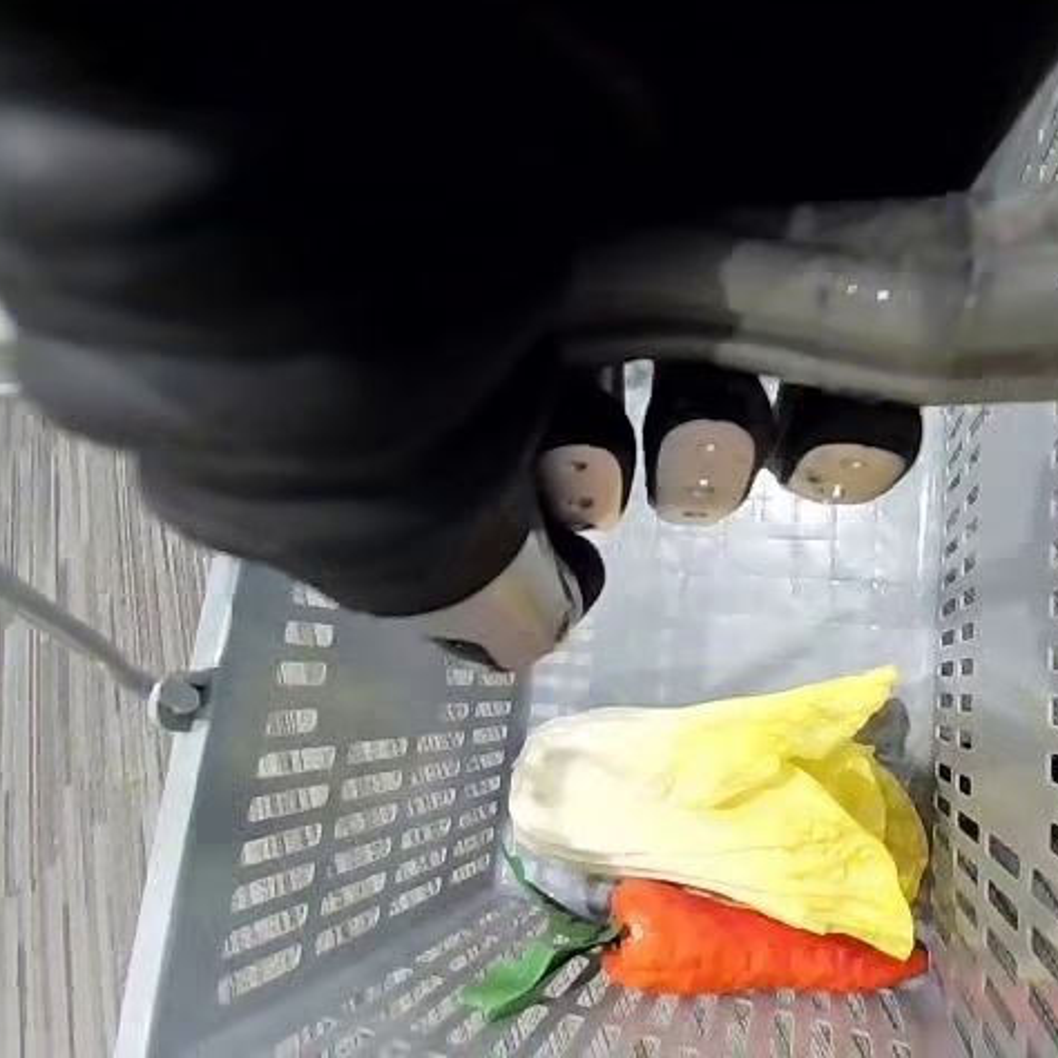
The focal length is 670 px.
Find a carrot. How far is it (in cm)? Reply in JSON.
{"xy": [686, 945], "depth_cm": 27.0}
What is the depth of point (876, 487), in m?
0.095
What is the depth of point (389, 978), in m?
0.275
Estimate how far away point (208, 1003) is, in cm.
22.2
